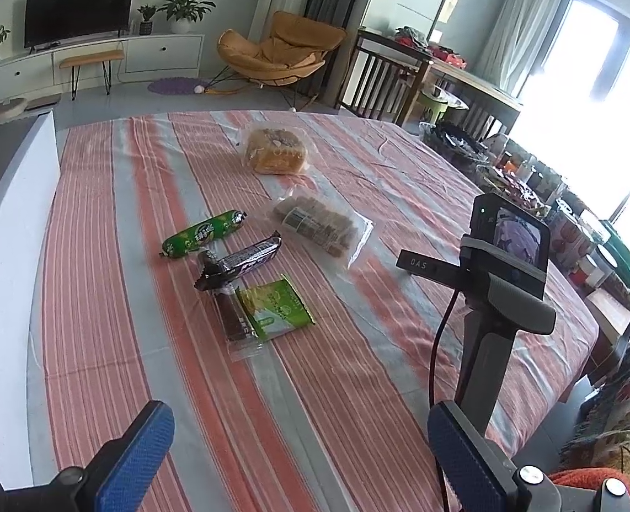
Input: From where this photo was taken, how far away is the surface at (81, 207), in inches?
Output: 12.9
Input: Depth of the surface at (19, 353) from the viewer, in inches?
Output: 6.9
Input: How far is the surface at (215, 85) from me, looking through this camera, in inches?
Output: 84.5
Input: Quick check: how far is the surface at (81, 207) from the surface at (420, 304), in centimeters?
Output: 40.5
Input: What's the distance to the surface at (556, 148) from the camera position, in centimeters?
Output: 245.6
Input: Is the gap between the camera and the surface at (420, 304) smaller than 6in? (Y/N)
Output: N
